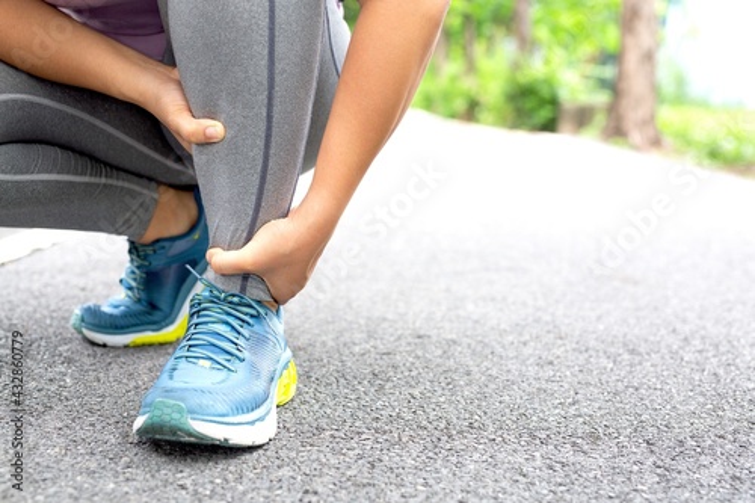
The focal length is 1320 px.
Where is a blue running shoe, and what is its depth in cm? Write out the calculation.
Location: (222, 375)
Opposite edges: (178, 441), (268, 307)
Span in pixels = sqrt((268 - 178)**2 + (441 - 307)**2) = 161 px
Physical span ~ 12.5 cm
Depth = focal length * physical span / span in pixels = 1320 * 12.5 / 161 = 102.5 cm
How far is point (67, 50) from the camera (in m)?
1.116
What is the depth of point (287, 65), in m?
1.007
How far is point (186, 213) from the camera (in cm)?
127.8
